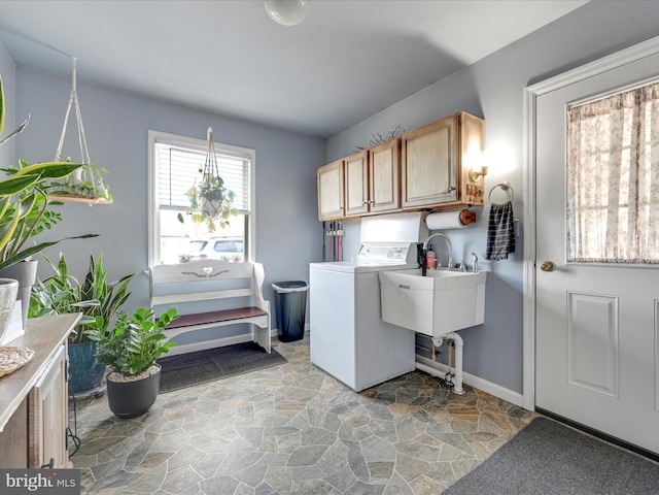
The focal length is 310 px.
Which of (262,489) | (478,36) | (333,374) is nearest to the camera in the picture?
(262,489)

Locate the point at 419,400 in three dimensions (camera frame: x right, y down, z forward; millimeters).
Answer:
(651, 1105, 2227)

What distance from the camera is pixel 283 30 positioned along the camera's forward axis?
2.05 m

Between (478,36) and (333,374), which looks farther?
(333,374)

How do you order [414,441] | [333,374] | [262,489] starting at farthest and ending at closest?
1. [333,374]
2. [414,441]
3. [262,489]

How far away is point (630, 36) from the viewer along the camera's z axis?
1.66 m

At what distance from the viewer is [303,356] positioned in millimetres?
3105

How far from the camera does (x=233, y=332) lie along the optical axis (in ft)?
11.4

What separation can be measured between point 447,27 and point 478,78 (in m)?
0.54

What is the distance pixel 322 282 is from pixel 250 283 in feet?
3.89

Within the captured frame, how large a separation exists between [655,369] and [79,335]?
11.8 ft

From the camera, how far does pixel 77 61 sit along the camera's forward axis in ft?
7.79

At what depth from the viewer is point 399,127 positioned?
121 inches

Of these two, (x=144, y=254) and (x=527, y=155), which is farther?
(x=144, y=254)

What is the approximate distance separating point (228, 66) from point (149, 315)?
1993 millimetres

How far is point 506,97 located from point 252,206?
8.55ft

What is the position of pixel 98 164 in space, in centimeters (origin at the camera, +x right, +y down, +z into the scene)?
(-207, -74, 276)

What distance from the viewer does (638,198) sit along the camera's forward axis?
1.65 m

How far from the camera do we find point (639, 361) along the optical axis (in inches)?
64.7

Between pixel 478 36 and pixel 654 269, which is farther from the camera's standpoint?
pixel 478 36

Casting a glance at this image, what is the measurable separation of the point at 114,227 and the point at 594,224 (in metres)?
3.68

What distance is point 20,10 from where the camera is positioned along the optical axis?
1.87 meters

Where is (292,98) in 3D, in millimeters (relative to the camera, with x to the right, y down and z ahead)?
(-353, -1435, 2973)
